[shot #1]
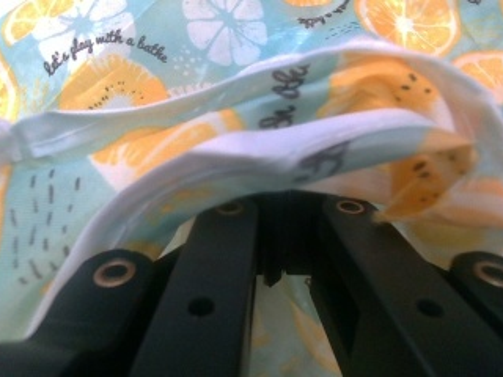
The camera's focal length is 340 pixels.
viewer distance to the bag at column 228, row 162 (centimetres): 9
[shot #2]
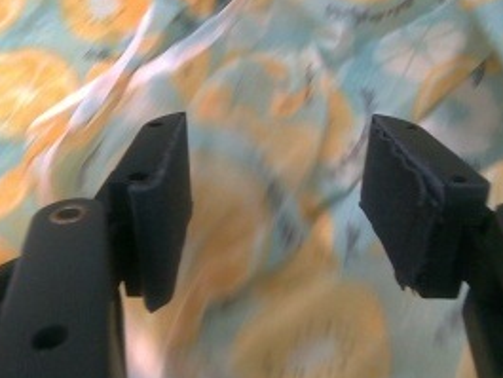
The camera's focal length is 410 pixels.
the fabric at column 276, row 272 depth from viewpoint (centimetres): 17
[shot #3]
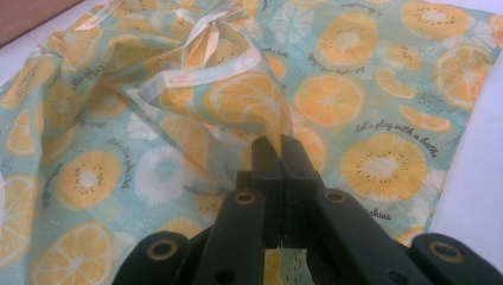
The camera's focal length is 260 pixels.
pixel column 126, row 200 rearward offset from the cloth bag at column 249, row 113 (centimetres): 5
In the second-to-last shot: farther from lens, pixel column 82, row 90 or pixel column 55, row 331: pixel column 82, row 90
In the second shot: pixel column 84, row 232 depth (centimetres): 7
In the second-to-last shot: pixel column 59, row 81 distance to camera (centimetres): 20
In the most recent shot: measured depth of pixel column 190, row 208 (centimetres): 16
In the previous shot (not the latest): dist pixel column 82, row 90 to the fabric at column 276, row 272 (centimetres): 13
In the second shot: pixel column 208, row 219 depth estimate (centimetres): 18
